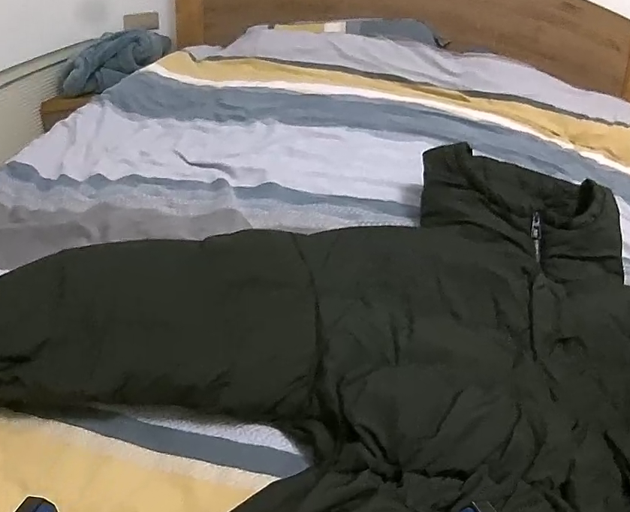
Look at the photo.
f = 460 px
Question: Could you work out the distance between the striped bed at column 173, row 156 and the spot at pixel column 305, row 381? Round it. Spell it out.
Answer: fifty-two centimetres

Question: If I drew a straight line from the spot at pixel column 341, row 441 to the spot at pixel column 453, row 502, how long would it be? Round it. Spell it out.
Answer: eight centimetres

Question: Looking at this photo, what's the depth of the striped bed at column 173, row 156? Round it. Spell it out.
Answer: seventy centimetres

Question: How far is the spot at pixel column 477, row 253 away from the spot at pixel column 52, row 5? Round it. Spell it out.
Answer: one hundred seventy-four centimetres

